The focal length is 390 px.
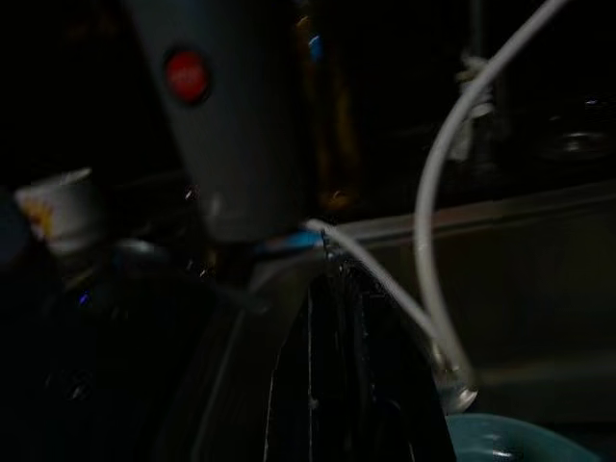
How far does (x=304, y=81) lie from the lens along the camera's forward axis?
365 millimetres

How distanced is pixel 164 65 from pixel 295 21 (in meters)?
0.125

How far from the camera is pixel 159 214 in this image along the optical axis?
491mm

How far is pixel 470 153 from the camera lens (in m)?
0.392

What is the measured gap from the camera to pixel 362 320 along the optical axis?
0.259 feet

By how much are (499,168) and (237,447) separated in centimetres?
34.5

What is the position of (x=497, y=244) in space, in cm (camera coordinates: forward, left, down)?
(36.3, -17.8, 1.9)

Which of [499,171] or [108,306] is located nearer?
[108,306]

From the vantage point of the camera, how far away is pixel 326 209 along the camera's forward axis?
0.419 meters

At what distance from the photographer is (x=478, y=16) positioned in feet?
1.155

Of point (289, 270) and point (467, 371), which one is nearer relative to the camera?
point (467, 371)

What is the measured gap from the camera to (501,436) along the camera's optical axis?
28.6cm

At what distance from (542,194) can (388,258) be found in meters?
0.156

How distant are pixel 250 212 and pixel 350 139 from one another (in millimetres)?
128

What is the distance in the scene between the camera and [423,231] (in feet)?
0.845

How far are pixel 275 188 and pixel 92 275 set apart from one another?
0.638 ft

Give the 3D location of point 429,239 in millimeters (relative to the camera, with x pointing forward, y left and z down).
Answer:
(256, -80, 9)

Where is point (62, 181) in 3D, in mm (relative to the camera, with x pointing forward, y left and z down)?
(444, 286, -51)

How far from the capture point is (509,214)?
14.31 inches

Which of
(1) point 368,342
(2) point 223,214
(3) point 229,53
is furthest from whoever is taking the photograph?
(2) point 223,214

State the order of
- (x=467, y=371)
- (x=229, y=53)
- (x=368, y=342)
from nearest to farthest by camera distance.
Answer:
(x=368, y=342) → (x=467, y=371) → (x=229, y=53)

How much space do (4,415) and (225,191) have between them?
0.721ft

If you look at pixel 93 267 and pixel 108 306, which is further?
pixel 93 267
